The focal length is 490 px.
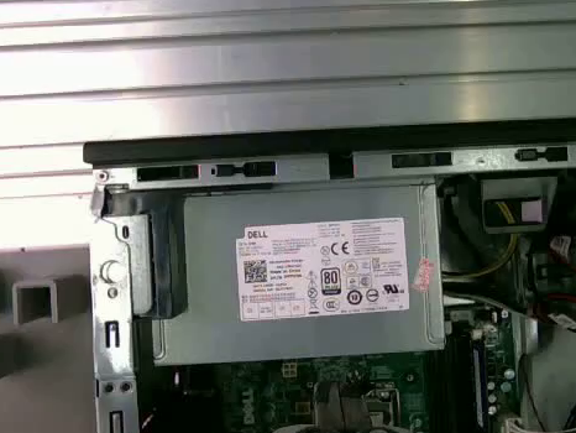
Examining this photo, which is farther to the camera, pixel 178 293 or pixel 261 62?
pixel 261 62

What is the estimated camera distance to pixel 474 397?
1.137 ft

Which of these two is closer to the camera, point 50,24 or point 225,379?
point 225,379

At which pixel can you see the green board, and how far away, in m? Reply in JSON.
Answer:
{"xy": [284, 385], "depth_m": 0.363}

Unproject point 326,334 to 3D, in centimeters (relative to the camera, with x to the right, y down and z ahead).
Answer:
(1.8, 5.4, 22.3)

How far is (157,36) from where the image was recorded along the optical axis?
387 mm

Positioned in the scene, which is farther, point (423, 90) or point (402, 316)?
point (423, 90)

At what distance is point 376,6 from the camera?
38.5cm

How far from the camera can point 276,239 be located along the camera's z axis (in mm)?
224

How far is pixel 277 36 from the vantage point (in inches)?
15.16

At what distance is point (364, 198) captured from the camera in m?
0.22

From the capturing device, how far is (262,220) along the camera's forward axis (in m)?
0.22

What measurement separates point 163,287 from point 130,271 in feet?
0.05

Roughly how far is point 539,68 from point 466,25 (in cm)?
6.8

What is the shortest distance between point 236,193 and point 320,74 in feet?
0.64

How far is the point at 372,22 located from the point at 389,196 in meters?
0.22

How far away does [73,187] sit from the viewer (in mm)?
385

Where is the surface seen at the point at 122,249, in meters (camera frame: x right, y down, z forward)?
(-0.070, 0.014, 0.212)
